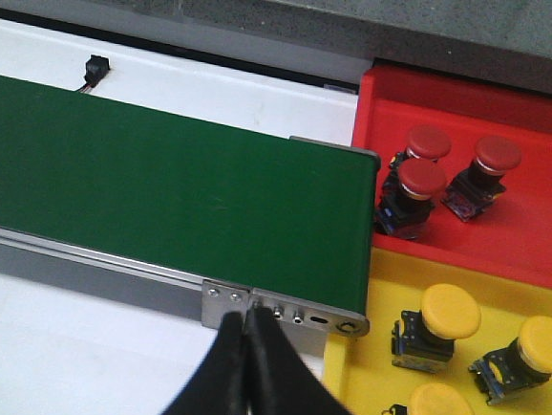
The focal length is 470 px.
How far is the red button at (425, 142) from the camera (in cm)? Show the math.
True size ≈ 3.6 cm
Edge pixels: (407, 142), (450, 142)
Size in the image = 450 − 407 = 43 px
Depth = focal length × true size ÷ size in the image = 470 × 3.6 ÷ 43 = 39.3 cm
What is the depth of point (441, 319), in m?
0.298
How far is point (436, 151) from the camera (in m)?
0.393
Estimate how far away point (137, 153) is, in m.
0.377
